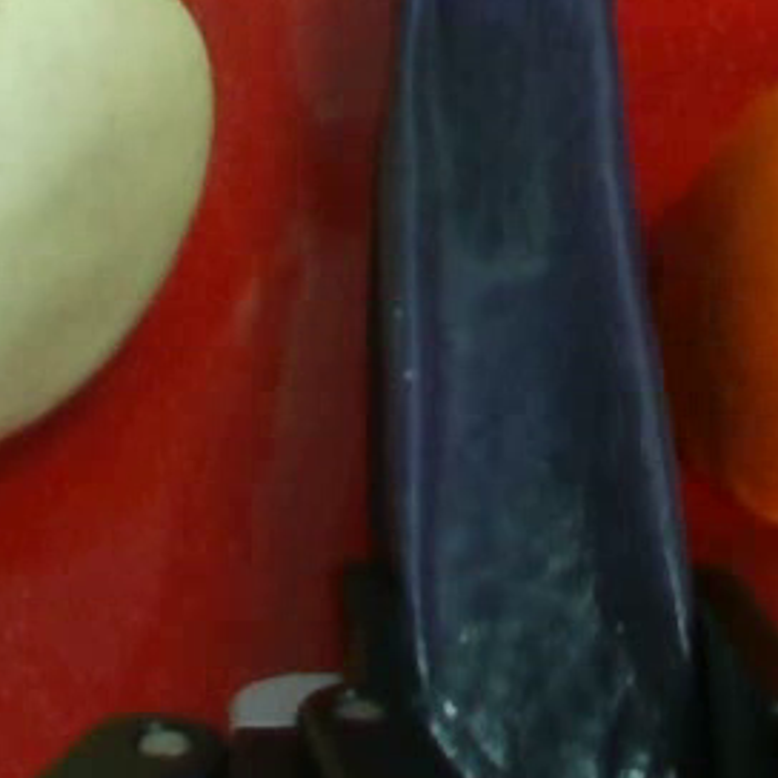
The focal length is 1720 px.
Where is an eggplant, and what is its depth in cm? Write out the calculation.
Location: (533, 519)
Opposite edges: (380, 300), (642, 278)
Size in pixels = √((642 − 380)² + (300 − 278)²) = 263 px
True size ≈ 2.8 cm
Distance from the camera = focal length × true size / size in pixels = 1720 × 2.8 / 263 = 18.3 cm
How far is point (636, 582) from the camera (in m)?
0.170
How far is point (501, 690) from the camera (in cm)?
16.7
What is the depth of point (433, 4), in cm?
20.0
